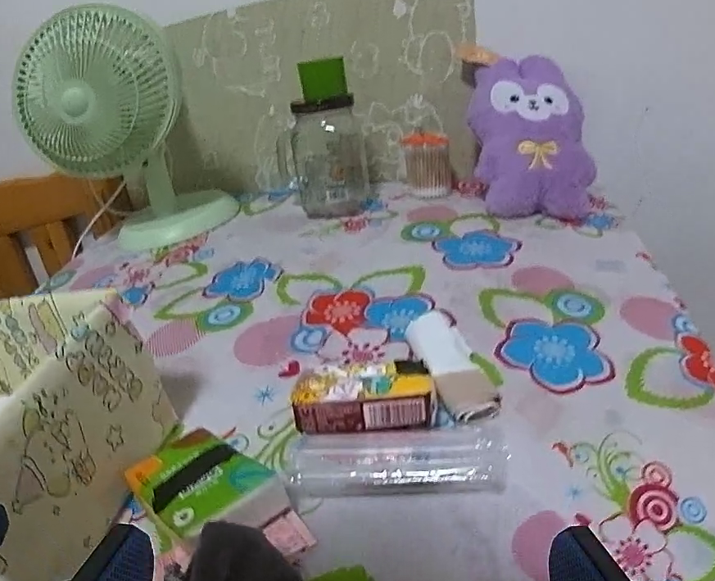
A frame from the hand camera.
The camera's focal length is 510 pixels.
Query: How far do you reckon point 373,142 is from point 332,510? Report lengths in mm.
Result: Approximately 552 millimeters.
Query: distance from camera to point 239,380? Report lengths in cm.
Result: Around 32.8 centimeters.
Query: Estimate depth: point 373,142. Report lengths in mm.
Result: Close to 679 millimeters.
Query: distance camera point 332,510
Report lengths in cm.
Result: Approximately 22.4 centimeters.
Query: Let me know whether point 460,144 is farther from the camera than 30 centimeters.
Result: Yes
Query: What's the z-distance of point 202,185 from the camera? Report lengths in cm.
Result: The camera is 75.3 centimeters from point 202,185.
